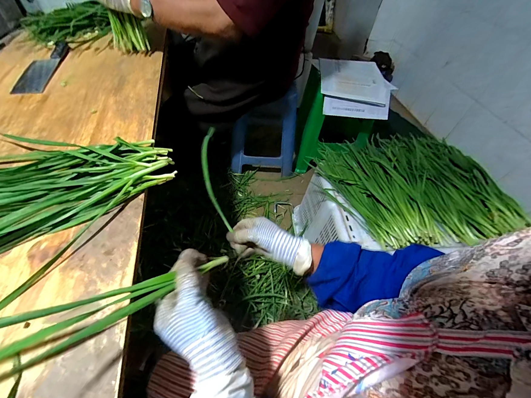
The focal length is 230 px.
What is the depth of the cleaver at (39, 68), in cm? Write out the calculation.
Endpoints: (61, 41), (25, 93)
Real size ≈ 17.6 cm
Apparent size = √((61 − 25)² + (93 − 41)²) = 63 px
Distance from the camera = focal length × real size ÷ apparent size = 230 × 17.6 ÷ 63 = 64.3 cm
